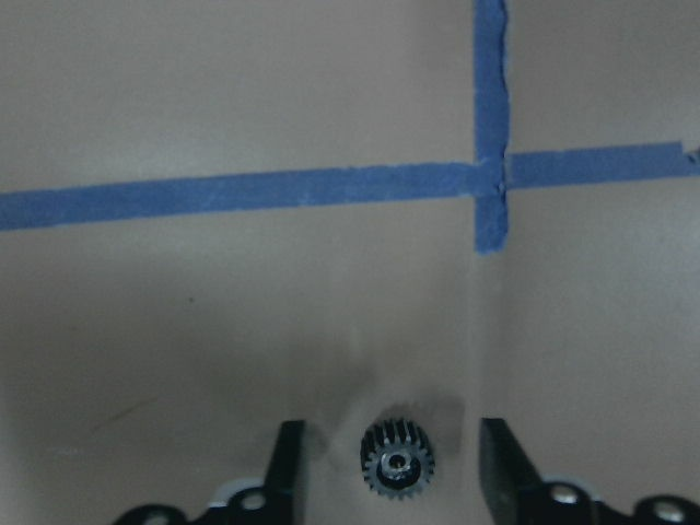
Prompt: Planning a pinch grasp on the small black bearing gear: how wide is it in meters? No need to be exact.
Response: I'd say 0.02 m.

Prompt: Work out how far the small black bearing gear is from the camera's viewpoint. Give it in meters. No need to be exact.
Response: Around 0.16 m.

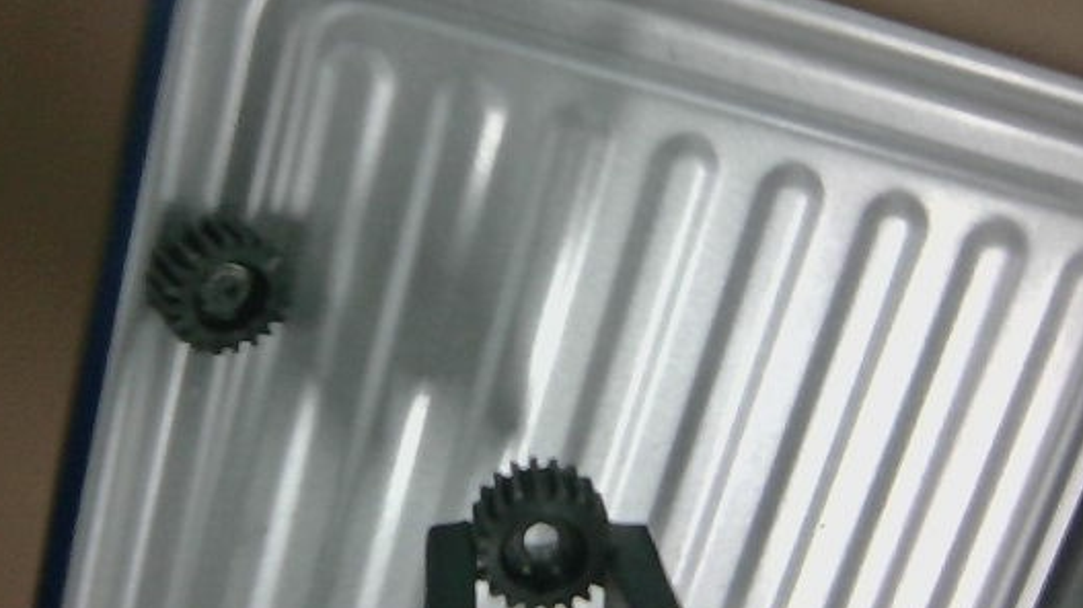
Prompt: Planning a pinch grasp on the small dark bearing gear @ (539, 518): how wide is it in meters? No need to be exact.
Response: I'd say 0.02 m.

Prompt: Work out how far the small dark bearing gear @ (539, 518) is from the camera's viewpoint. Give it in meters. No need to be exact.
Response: Around 0.15 m.

